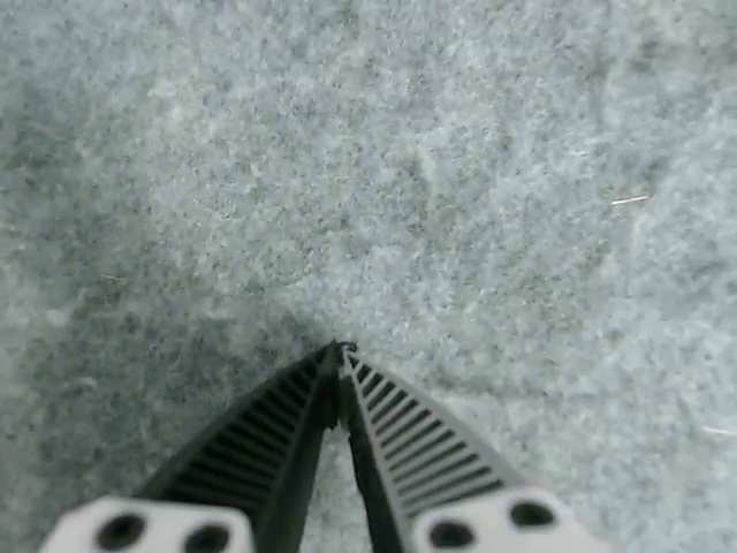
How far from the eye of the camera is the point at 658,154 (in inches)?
5.05

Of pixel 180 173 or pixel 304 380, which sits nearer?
pixel 304 380

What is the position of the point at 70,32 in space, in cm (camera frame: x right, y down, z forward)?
(-8.4, -6.8, 14.6)

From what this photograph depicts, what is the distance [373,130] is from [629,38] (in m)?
0.068

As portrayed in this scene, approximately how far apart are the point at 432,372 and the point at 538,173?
57 mm

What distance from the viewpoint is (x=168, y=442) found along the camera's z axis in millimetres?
134

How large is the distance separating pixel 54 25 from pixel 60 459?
119mm

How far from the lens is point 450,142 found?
5.25 inches

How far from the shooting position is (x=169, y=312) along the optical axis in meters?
0.137

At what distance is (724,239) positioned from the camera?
0.125 metres

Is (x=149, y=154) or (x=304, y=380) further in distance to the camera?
(x=149, y=154)

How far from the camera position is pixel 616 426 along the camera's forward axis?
0.124 m

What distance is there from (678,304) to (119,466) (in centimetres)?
14.6

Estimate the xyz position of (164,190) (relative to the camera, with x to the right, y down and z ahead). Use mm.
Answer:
(-55, -23, 139)

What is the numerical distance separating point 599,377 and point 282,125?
102 millimetres

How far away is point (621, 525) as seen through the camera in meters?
0.123

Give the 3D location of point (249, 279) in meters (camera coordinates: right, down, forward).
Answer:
(-0.031, 0.001, 0.135)

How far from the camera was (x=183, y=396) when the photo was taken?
13.5 cm

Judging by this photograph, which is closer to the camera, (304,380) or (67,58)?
(304,380)

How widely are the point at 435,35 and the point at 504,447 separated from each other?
0.106 m

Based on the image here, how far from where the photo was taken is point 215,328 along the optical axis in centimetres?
13.5
